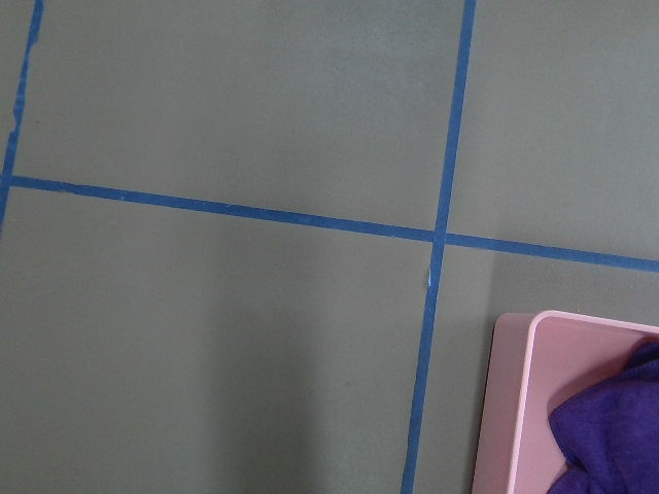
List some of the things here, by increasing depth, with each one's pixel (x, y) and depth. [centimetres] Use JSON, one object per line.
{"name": "purple cloth", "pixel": [607, 433], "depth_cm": 37.5}
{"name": "pink plastic bin", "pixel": [539, 361], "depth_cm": 41.2}

